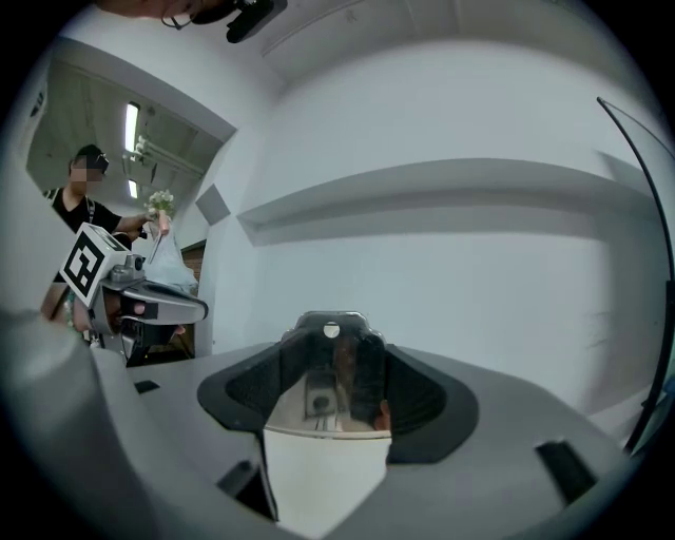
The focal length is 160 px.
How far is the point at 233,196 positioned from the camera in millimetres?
811

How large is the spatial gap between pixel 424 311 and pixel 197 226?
2.259 metres

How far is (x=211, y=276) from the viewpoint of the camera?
2.659 feet

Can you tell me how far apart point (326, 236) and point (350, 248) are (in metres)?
0.135

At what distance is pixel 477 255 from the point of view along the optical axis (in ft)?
1.331

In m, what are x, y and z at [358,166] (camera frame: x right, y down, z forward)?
(0.062, -0.332, 0.474)

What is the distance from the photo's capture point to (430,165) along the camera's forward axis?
1.237 feet

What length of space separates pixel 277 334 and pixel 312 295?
299 millimetres

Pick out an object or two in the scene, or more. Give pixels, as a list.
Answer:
- shiny clip (331, 372)
- person (78, 200)

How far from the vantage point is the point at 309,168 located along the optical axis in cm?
58.7

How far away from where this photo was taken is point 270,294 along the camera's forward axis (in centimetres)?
81.0

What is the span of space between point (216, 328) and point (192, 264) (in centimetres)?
174.2

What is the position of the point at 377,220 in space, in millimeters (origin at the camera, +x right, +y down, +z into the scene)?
(144, -174, 589)

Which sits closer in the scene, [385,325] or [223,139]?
[385,325]

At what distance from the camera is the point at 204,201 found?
32.85 inches

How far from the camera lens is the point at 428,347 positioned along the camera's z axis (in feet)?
1.417

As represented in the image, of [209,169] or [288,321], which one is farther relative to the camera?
[209,169]

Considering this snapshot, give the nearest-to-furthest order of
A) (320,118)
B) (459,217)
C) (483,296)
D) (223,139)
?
1. (483,296)
2. (459,217)
3. (320,118)
4. (223,139)
